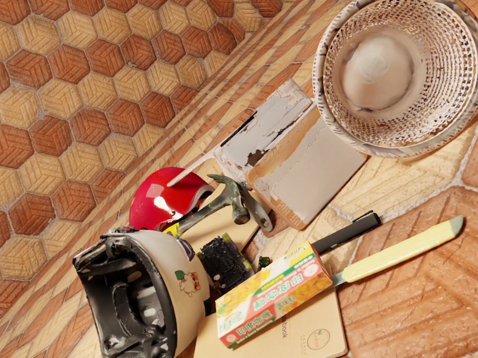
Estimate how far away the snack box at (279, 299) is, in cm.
58.9
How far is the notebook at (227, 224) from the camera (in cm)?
87.5
